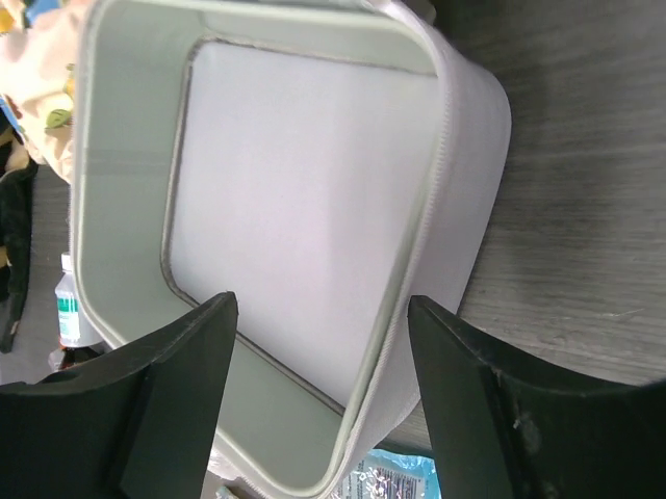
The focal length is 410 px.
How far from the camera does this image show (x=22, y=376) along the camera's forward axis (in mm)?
677

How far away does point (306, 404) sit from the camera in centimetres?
26.3

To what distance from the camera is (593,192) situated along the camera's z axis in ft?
0.576

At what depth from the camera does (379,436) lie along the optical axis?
192 millimetres

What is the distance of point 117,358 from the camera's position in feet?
0.287

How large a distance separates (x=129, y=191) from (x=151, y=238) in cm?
4.7

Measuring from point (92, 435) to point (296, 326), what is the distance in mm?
220

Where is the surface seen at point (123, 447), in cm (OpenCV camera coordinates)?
(-3.5, 3.3, 7.0)

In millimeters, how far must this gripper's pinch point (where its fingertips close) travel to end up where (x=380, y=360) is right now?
32

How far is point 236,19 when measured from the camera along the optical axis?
23.6 cm

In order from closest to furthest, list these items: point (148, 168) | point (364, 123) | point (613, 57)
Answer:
point (613, 57) → point (364, 123) → point (148, 168)

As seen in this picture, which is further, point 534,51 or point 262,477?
point 262,477

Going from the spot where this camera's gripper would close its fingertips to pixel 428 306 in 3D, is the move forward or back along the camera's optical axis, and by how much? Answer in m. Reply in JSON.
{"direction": "back", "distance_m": 0.019}

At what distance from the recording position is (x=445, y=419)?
0.348 feet

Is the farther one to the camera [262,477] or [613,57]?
[262,477]

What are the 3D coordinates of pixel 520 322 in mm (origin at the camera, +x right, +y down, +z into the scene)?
(95, 34, 200)

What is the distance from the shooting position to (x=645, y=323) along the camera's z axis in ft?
0.559

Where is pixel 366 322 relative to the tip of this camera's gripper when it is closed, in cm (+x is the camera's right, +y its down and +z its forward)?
(2.6, 2.3, 9.5)

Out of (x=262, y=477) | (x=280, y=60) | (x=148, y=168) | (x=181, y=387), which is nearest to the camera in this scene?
(x=181, y=387)

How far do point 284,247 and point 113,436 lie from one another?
21.2 centimetres

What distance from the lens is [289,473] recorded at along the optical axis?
0.207 m

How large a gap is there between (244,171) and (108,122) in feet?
0.321

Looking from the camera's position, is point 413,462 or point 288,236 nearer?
point 413,462

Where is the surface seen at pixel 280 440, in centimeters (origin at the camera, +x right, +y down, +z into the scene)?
(-2.6, 10.5, 22.9)

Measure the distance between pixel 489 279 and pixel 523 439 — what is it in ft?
0.496

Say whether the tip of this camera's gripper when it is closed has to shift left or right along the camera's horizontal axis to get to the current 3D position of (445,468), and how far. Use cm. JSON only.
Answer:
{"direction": "right", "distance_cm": 3.3}

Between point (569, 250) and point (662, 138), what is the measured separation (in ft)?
0.179
